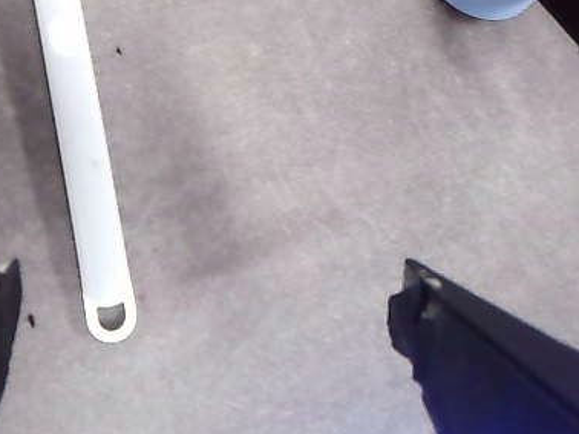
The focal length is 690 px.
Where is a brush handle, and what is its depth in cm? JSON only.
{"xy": [104, 278], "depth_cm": 26.7}
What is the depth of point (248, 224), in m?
0.301
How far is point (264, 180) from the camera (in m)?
0.311
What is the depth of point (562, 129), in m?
0.369
